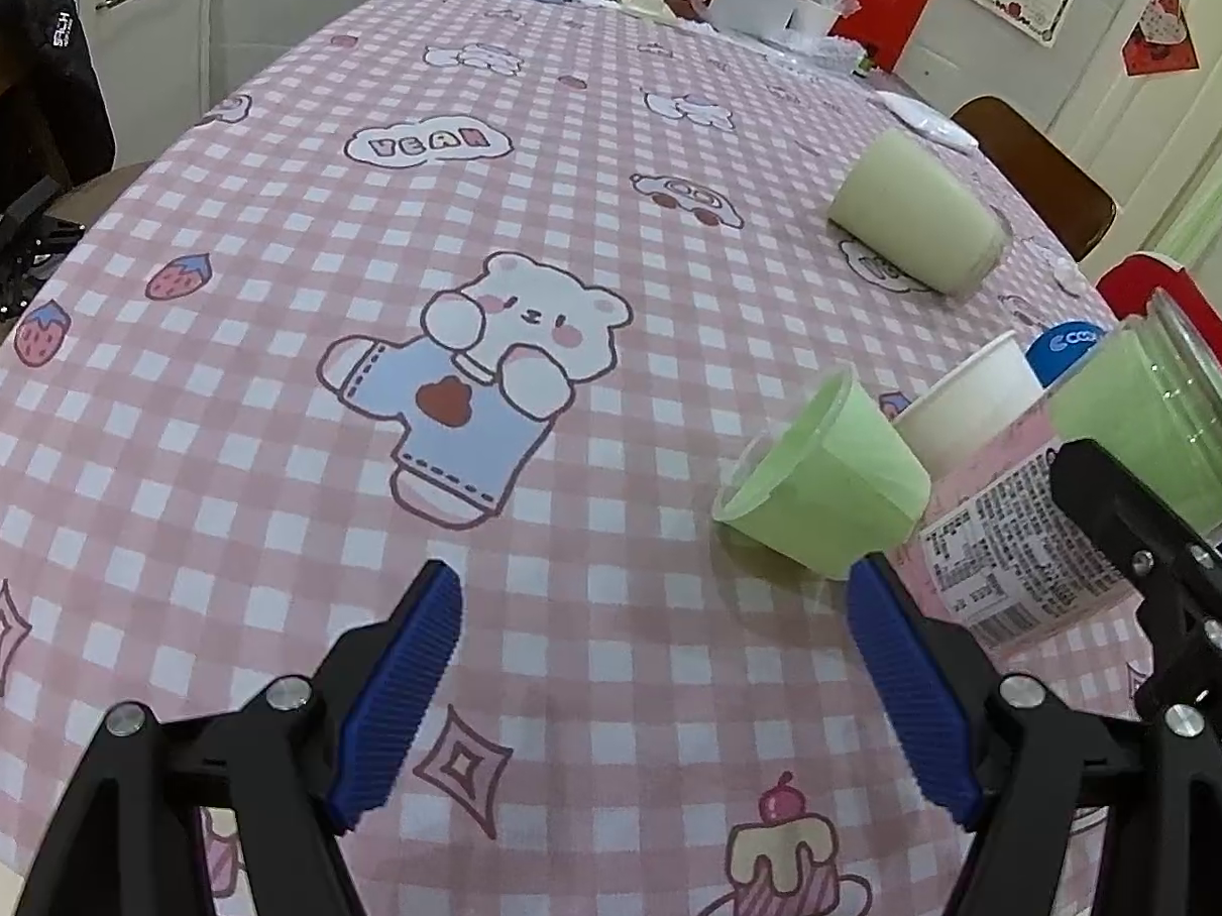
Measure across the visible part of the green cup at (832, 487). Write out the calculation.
Physical span: about 5.2 cm
Opposite edges: (766, 545), (896, 433)
Apparent span = sqrt((896 - 766)^2 + (545 - 433)^2) = 172 px
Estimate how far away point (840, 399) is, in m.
0.177
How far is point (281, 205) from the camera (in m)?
0.239
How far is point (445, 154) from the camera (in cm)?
30.5
